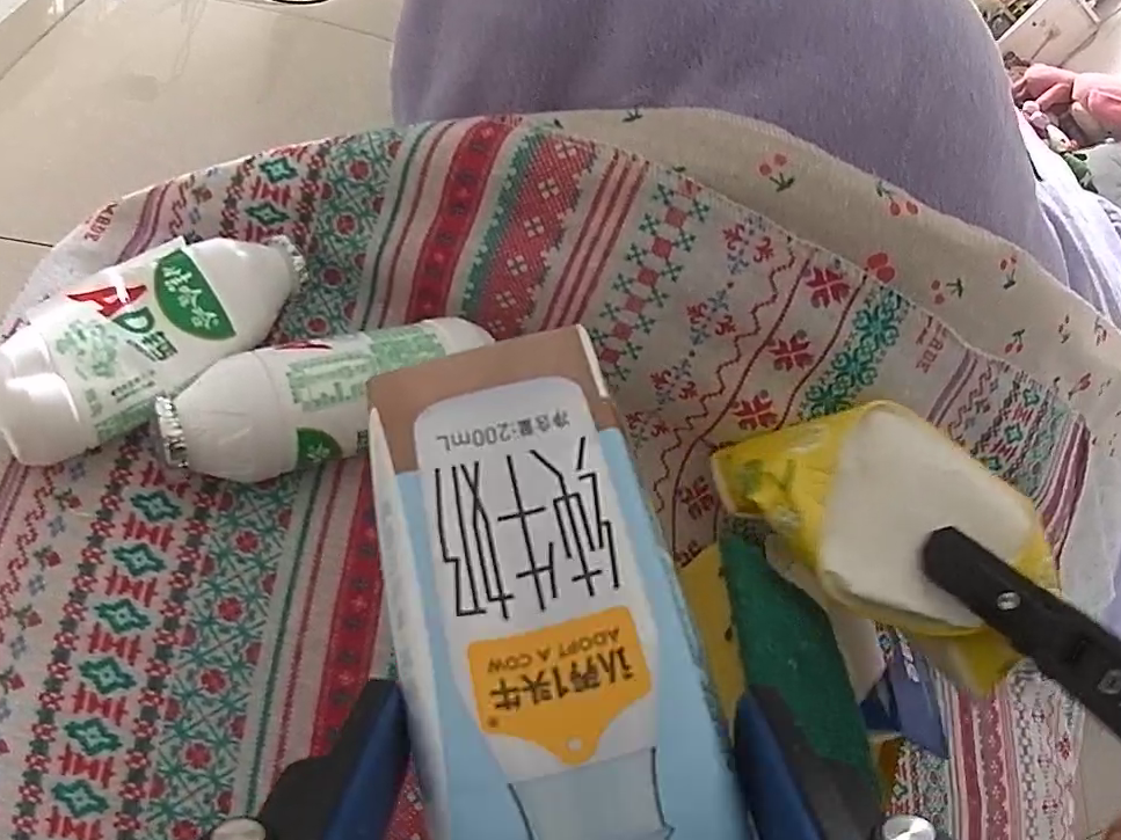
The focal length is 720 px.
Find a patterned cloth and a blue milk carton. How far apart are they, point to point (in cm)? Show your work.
Patterned cloth: at (93, 657), depth ≈ 16.0 cm
Blue milk carton: at (570, 751), depth ≈ 10.3 cm
Offset across the image ≈ 13.0 cm
Depth offset = 16.0 - 10.3 = 5.7 cm
Total distance = √(offset across the image² + depth offset²) = √(13.0² + 5.7²) = 14.2 cm
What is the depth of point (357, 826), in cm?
8.7
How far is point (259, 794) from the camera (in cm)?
16.9
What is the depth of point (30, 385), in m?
0.150
